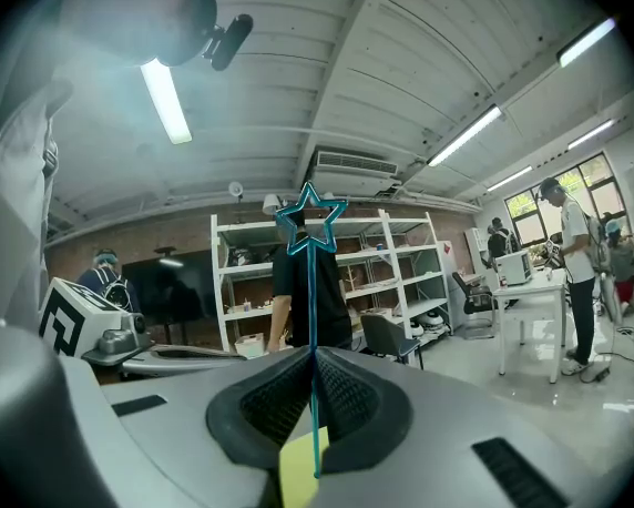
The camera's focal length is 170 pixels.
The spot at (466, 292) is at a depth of 254.7 cm.
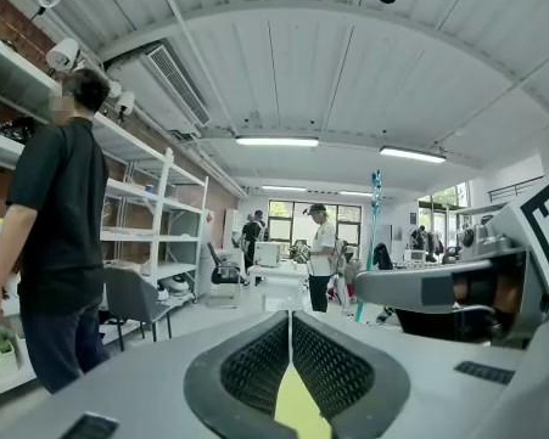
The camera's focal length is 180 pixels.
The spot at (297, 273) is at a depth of 244.3 cm.
